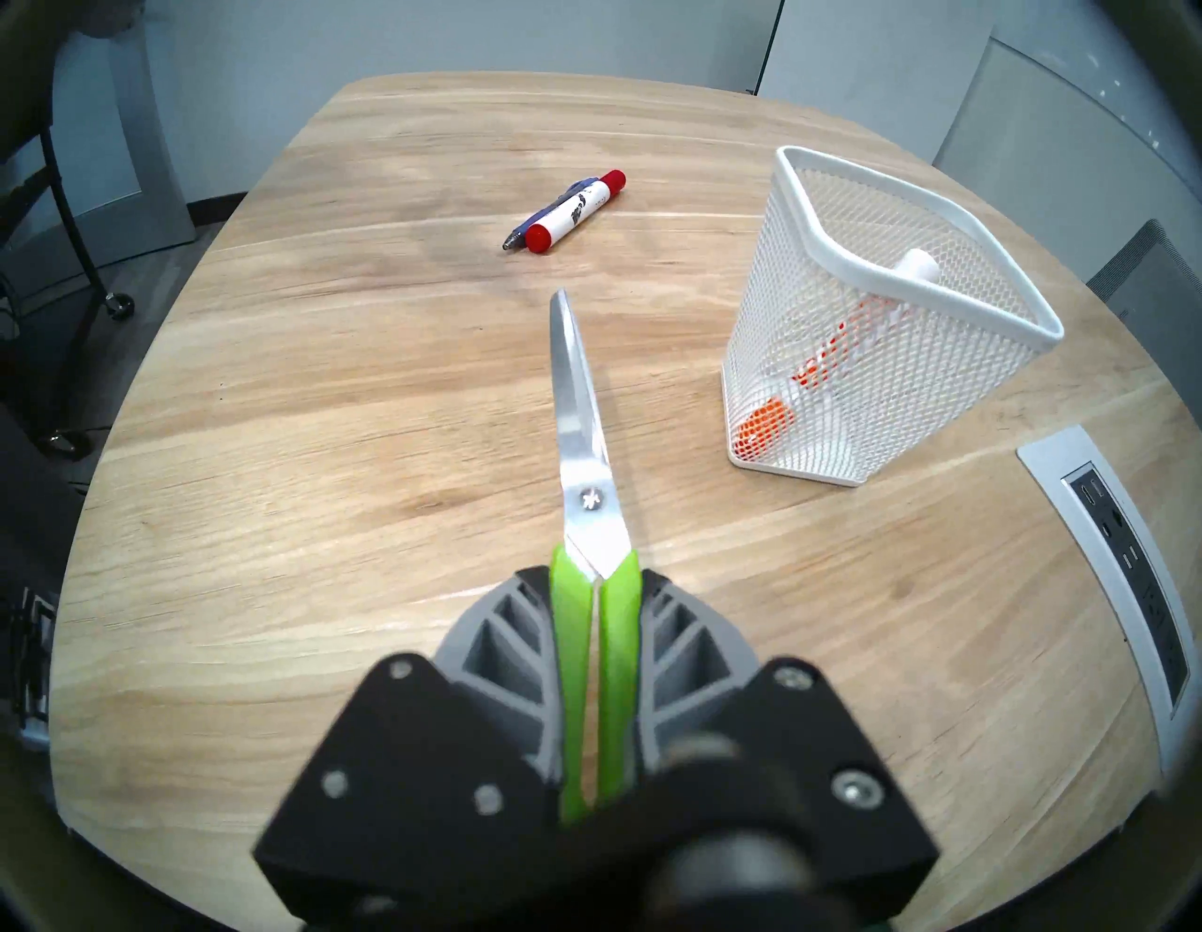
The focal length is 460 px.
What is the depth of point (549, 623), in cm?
9.3
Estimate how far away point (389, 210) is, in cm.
30.8
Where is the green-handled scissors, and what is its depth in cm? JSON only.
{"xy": [594, 551], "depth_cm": 12.0}
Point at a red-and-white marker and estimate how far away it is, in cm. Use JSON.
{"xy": [565, 218], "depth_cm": 29.9}
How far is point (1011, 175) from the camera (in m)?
1.693
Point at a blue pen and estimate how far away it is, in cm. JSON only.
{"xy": [515, 241], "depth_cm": 28.9}
